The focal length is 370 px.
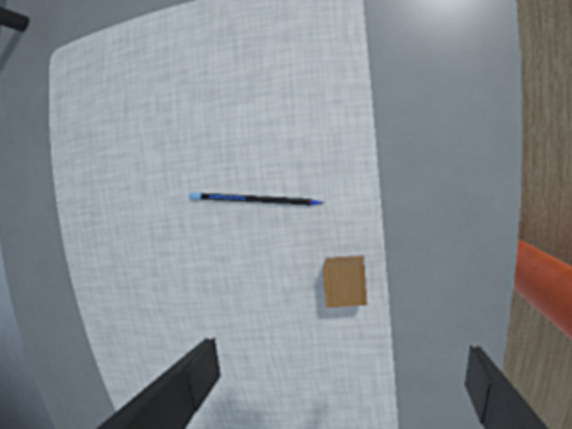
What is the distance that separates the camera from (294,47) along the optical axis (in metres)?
0.340

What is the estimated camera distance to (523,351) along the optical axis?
729 mm

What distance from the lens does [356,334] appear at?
37.0 cm

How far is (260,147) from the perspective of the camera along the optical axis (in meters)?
0.360

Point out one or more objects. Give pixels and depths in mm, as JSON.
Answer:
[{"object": "cylinder", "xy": [4, 17], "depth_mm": 351}, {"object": "cube", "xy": [345, 281], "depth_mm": 325}, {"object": "pen", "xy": [253, 199], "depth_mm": 361}]

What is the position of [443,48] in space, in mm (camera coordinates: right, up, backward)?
(144, 163, -314)

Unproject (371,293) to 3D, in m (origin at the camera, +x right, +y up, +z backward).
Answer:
(0.084, -0.079, -0.361)

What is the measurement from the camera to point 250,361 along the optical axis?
39.8cm

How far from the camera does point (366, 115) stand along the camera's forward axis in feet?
1.106

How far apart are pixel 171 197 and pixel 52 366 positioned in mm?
352

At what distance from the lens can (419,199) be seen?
0.340m

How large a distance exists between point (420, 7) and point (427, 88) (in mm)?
85

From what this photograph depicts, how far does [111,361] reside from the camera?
43.8 centimetres
